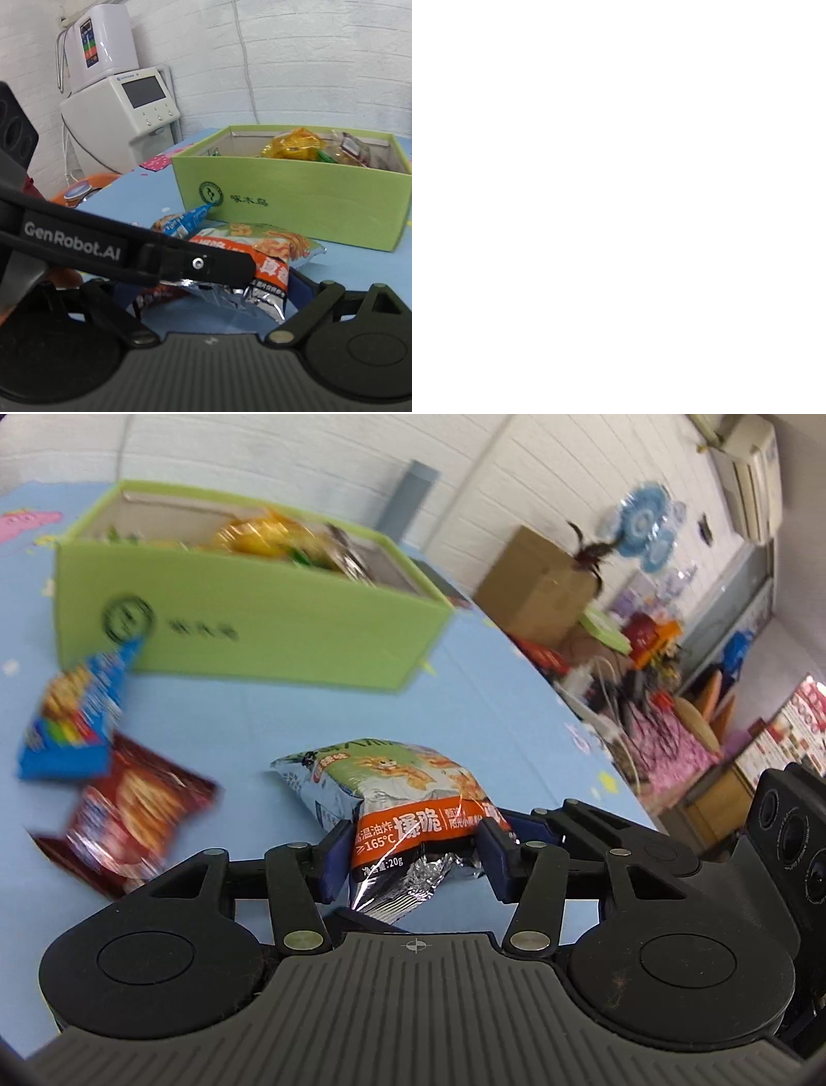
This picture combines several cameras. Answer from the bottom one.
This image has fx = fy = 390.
Operator: How far is the cardboard box at [536, 585] from me, looking through this camera?
Robot: 32.8 inches.
Operator: Depth estimate for the surface at [627, 876], please.
Robot: 3.1 inches.
Operator: How far into the scene is the surface at [188, 457], counting from the camera?
Robot: 16.3 inches.
Operator: is the surface at [490, 987] further away than 4 inches from cam
Answer yes or no.
Robot: No.
